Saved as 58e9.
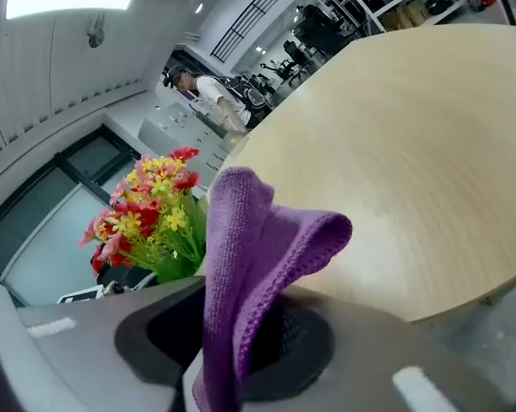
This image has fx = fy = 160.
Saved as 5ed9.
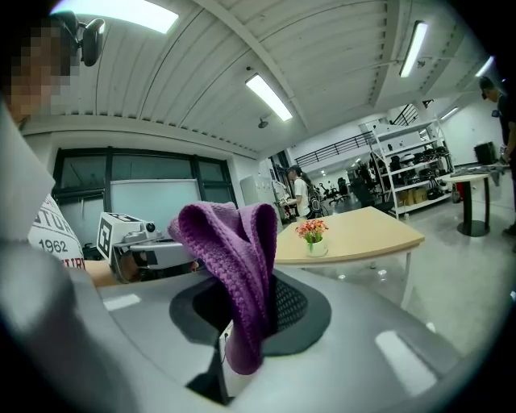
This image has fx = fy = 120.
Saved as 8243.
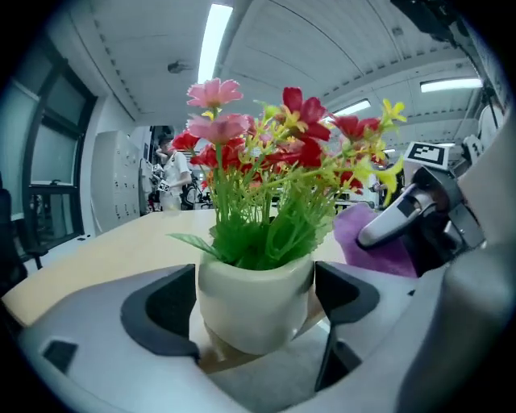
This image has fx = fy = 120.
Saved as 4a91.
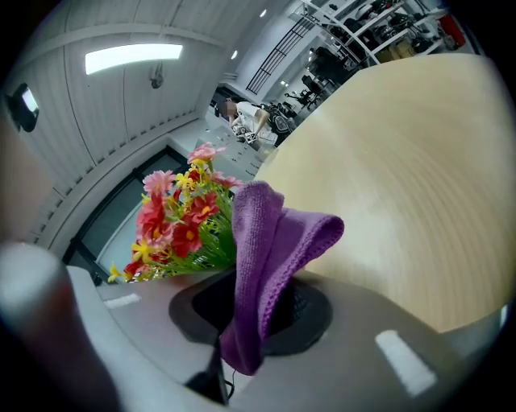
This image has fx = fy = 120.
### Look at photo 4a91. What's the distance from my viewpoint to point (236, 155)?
2.34 m.

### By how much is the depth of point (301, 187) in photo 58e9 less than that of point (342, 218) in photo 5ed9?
0.78 m.

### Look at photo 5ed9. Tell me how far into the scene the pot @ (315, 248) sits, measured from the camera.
0.60 m.

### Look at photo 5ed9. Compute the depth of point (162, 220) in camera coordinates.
1.90 m.

